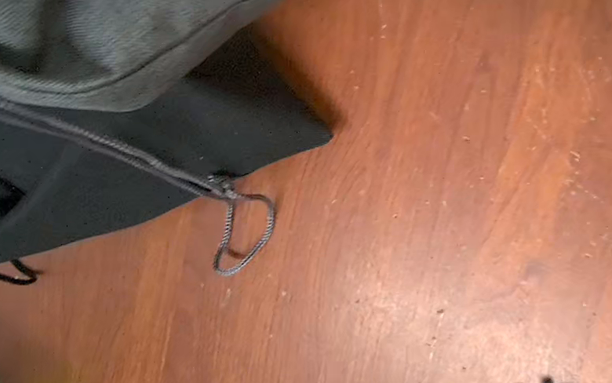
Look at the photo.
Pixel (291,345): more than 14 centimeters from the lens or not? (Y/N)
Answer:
Y
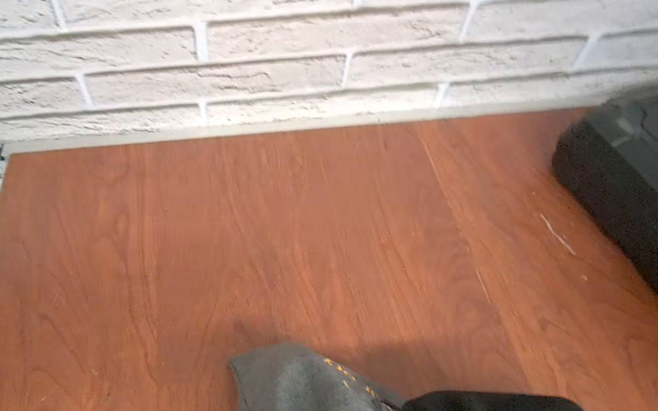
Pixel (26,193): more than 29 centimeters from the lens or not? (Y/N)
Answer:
Y
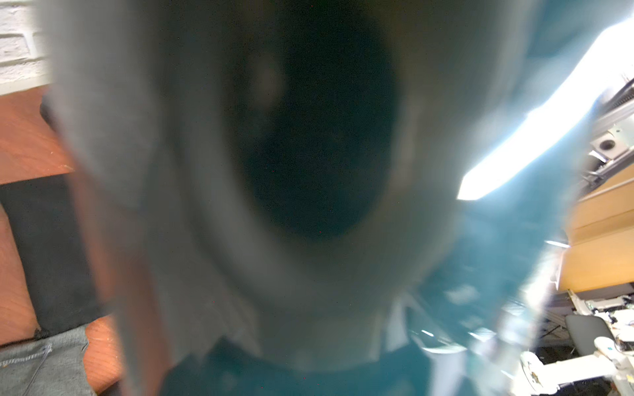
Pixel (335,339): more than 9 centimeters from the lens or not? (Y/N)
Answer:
Y
